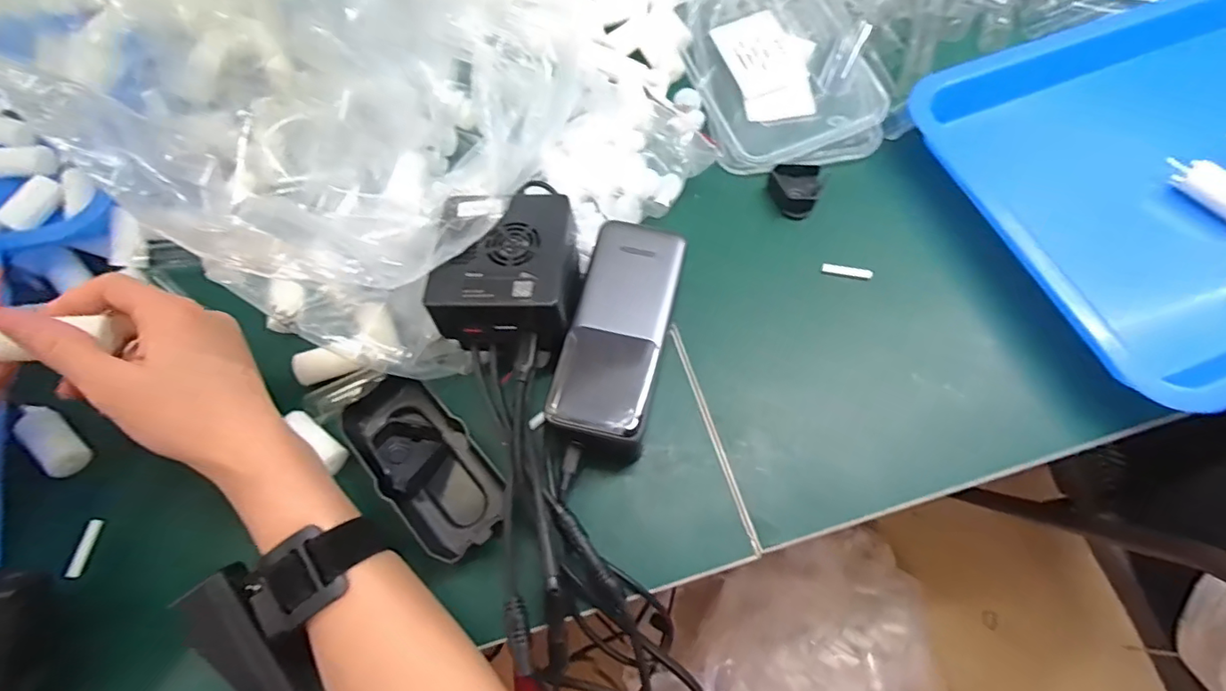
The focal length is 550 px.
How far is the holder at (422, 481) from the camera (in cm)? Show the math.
Edge pixels: (368, 391), (486, 542)
True span ≈ 10.8 cm
Apparent span = √((486 − 368)² + (542 − 391)²) = 192 px
Distance = focal length × true span / apparent span = 550 × 10.8 / 192 = 30.9 cm
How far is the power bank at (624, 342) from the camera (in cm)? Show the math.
Edge pixels: (639, 225), (588, 446)
True span ≈ 13.2 cm
Apparent span = √((639 − 588)² + (446 − 225)²) = 227 px
Distance = focal length × true span / apparent span = 550 × 13.2 / 227 = 32.0 cm
